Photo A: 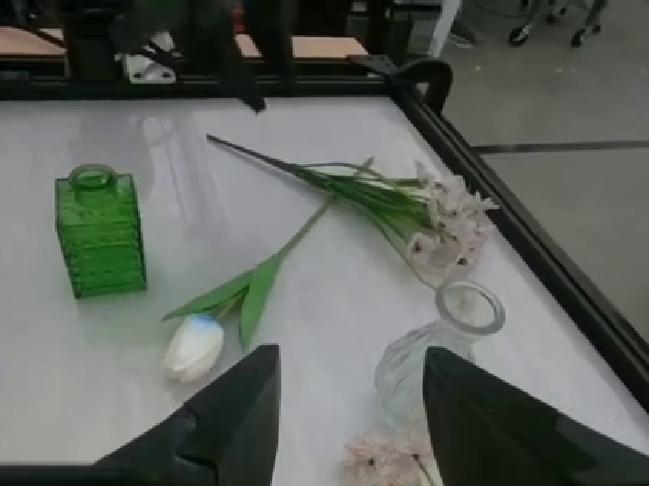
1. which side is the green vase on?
Left
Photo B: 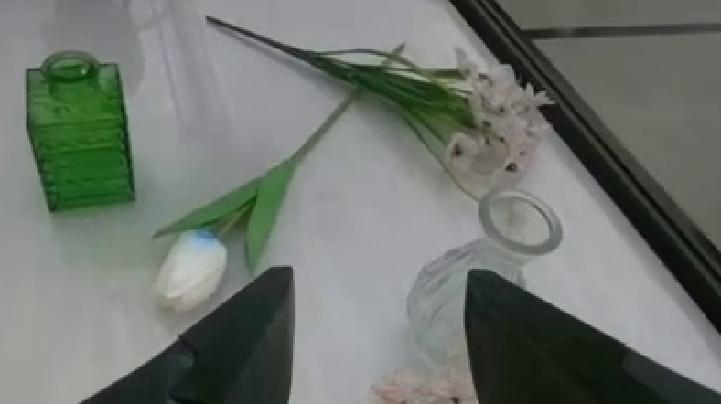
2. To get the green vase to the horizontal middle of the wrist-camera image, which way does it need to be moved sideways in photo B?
Right
